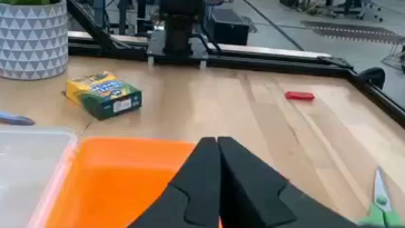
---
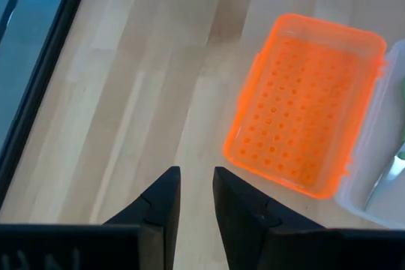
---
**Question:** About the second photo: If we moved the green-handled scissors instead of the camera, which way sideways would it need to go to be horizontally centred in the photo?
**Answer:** left

